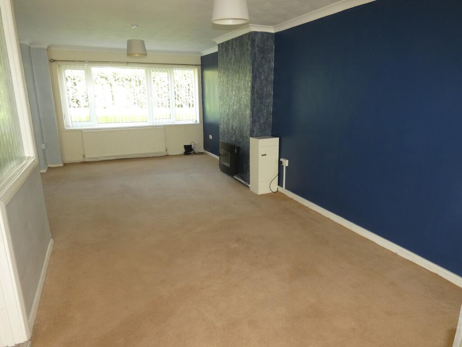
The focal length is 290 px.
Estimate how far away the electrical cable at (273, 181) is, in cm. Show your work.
Edges: (276, 174), (275, 192)
True span ≈ 28.9 cm
Span in pixels = √((276 − 275)² + (192 − 174)²) = 18 px
Distance from the camera = focal length × true span / span in pixels = 290 × 28.9 / 18 = 465.6 cm
